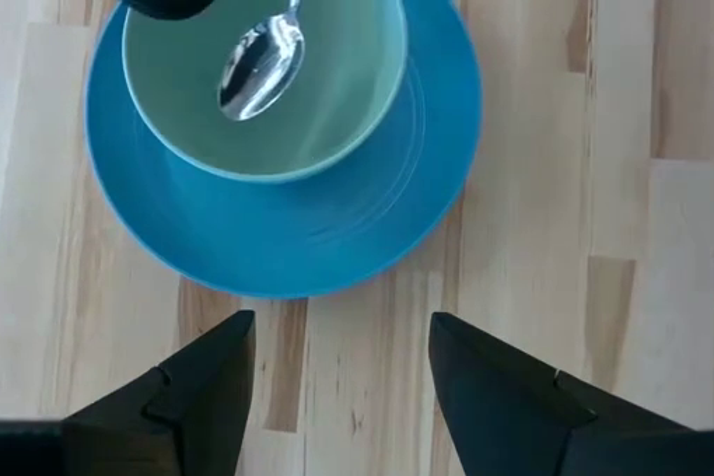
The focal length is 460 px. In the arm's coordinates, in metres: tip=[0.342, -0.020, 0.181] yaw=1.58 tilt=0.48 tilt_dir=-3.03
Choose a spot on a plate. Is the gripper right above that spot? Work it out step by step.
Plate: pixel (279, 238)
Where the gripper would land: (342, 321)
Gap right in the image ≈ -0.041 m
Gap up in the image ≈ 0.054 m
Image right, in the arm's axes = (cos(yaw), sin(yaw)) = (cos(1.58), sin(1.58)) = (-0.009, 1.000)
Image up, in the arm's axes = (-sin(yaw), cos(yaw)) = (-1.000, -0.009)
Move = gap right × image right + gap up × image up = -0.041 × (-0.009, 1.000) + 0.054 × (-1.000, -0.009) = (-0.054, -0.041) m
Goal = tip + move = (0.342, -0.020) + (-0.054, -0.041) = (0.288, -0.061) m
Distance to move = √((-0.054)² + (-0.041)²) = 0.068 m
Lined up (within 0.02 m)? 0.068 ≥ 0.02, so no
